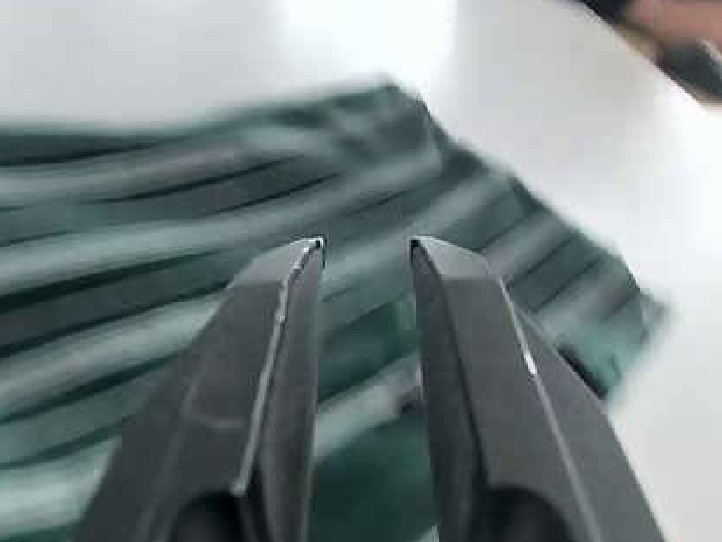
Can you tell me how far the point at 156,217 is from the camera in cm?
21.7

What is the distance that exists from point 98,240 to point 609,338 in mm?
229

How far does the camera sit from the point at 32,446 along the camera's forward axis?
0.147m

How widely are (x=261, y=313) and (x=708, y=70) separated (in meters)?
0.775

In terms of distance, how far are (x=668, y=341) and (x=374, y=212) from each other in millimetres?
160

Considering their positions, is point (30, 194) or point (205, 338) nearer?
point (205, 338)

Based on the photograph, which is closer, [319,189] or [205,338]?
[205,338]

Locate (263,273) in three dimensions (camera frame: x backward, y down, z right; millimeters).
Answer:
(-78, 0, -15)

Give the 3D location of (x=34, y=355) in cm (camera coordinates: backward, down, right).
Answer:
(-16.3, 2.6, -10.0)

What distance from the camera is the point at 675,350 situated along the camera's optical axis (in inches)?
10.52

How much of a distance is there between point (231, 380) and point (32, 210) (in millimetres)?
180

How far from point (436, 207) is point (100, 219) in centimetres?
16.4

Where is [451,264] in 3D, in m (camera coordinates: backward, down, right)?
(-0.080, -0.001, 0.014)

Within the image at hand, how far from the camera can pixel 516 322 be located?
0.069m

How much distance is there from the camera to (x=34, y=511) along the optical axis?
5.42 inches

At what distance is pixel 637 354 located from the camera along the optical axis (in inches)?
10.07

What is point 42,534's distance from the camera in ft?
0.443

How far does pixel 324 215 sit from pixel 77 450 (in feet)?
0.466

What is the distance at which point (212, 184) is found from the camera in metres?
0.244

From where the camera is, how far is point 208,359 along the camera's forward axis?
64mm
